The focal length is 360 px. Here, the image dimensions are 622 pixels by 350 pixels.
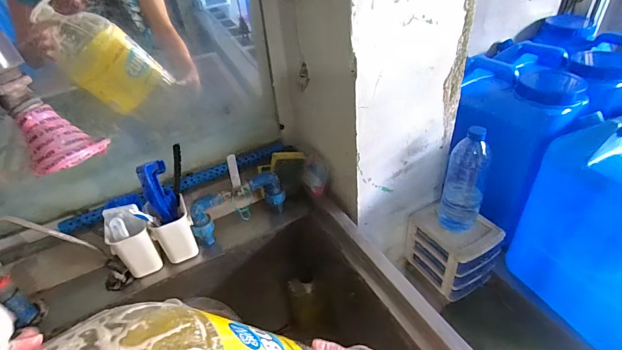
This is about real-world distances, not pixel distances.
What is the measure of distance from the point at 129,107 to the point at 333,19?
0.820 metres

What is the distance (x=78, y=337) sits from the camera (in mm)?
267

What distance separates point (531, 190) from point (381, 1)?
0.517 metres

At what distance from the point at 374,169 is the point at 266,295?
1.640 ft

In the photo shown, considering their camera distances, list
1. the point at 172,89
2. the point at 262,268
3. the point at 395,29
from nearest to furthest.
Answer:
the point at 395,29 < the point at 262,268 < the point at 172,89

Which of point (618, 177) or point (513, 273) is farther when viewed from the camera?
point (513, 273)

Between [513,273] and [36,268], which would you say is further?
[513,273]

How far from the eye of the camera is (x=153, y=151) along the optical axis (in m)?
0.762

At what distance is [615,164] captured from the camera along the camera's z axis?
610 millimetres

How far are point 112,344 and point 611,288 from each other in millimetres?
782

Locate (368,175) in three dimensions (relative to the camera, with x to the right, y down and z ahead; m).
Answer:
(0.113, 0.002, 0.709)

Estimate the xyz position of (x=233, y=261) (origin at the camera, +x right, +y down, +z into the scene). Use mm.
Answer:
(-164, 183, 759)

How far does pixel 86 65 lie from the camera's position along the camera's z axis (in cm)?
102.3

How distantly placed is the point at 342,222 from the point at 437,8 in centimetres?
41.5

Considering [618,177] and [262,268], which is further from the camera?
[262,268]

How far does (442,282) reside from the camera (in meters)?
0.853

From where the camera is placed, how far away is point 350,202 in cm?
75.8

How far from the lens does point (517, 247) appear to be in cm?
80.6

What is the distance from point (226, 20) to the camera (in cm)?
267.8

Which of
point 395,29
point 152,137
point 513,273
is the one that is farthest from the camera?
point 513,273

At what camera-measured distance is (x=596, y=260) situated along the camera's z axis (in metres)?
0.646

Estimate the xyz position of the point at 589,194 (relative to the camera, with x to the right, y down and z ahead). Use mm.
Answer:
(485, 35, 625)

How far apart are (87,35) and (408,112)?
0.925 metres
